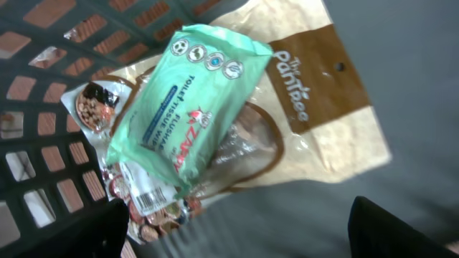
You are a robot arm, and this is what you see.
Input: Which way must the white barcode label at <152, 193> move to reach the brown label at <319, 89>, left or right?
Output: right
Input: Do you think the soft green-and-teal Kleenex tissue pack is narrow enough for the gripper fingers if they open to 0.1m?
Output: yes
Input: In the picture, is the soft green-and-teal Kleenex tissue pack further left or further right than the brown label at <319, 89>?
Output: left
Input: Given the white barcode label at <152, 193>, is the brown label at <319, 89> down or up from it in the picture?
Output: up
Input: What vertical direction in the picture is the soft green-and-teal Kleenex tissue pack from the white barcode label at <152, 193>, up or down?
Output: up
